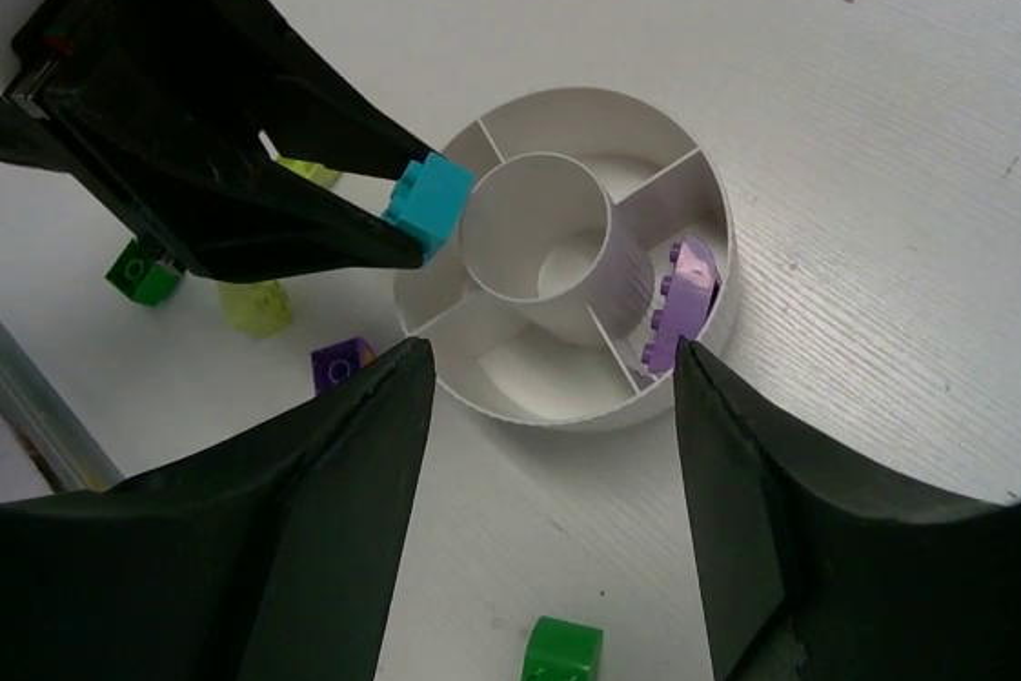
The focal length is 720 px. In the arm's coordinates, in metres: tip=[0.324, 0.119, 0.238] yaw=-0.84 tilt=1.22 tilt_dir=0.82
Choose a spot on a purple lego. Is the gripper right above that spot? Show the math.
Purple lego: pixel (337, 361)
Spot straight below the gripper: (683, 448)
Gap right in the picture ≈ -0.187 m
Gap up in the picture ≈ 0.049 m
Picture right, in the arm's axes = (cos(yaw), sin(yaw)) = (cos(-0.84), sin(-0.84)) = (0.667, -0.745)
Picture up, in the arm's axes = (-sin(yaw), cos(yaw)) = (0.745, 0.667)
Move = gap right × picture right + gap up × picture up = -0.187 × (0.667, -0.745) + 0.049 × (0.745, 0.667) = (-0.088, 0.172) m
New position = tip + move = (0.324, 0.119) + (-0.088, 0.172) = (0.236, 0.291) m
Distance to move = √((-0.088)² + 0.172²) = 0.193 m
Lined up (within 0.02 m)? 0.193 ≥ 0.02, so no
